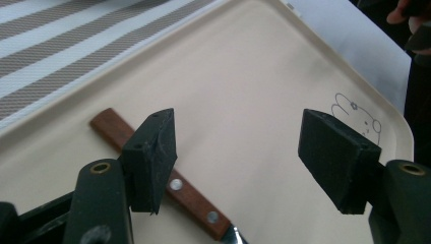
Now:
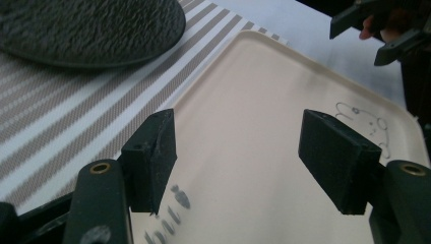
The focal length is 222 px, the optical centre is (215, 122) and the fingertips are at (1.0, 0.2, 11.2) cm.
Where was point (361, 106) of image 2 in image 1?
[361, 103]
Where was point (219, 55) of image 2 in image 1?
[221, 5]
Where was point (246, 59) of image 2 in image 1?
[252, 21]
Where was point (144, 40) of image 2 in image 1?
out of view
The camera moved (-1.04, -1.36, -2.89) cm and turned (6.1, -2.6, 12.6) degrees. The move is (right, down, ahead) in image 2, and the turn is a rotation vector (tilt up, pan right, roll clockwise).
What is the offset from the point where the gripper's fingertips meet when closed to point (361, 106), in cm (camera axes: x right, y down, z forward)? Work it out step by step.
Same point in image 1: (361, 103)
Lens distortion: small
Without the rotation = (361, 103) rotated by (-6.1, 2.6, -12.6) degrees = (369, 93)
Disparity in y = 93 − 106 = -13 px
Pixels from centre = 93 − 122 = -29 px
Depth = (focal length × move down − pixels from centre × move ahead) / disparity = (222 × (-1.36) − (-29) × (-2.89)) / (-13) = (-301.92 − 83.81) / (-13) = -385.73 / (-13) = 29.7 cm
Right of the camera ≈ 19.8 cm
Down from the camera ≈ -2.2 cm
Offset = (right, down, depth) − fingertips = (19.8, -2.2, 29.7) − (1.0, 0.2, 11.2) = (18.8, -2.4, 18.5) cm
Between the fingers? no
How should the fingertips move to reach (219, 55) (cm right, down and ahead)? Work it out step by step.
Same point in image 1: (221, 5)
Lens distortion: small
Without the rotation = (221, 5) rotated by (-6.1, 2.6, -12.6) degrees = (209, 34)
Disparity in y = 34 − 55 = -21 px
Pixels from centre = 34 − 122 = -88 px
Depth = (focal length × move down − pixels from centre × move ahead) / disparity = (222 × (-1.36) − (-88) × (-2.89)) / (-21) = (-301.92 − 254.32) / (-21) = -556.24 / (-21) = 26.5 cm
Right of the camera = (x − centre x) × depth / focal length = (219 − 215) × 26.5 / 222 = 0.5 cm
Down from the camera = (y − centre y) × depth / focal length = (55 − 122) × 26.5 / 222 = -8.0 cm
Offset = (right, down, depth) − fingertips = (0.5, -8.0, 26.5) − (1.0, 0.2, 11.2) = (-0.5, -8.2, 15.3) cm
Between the fingers? no
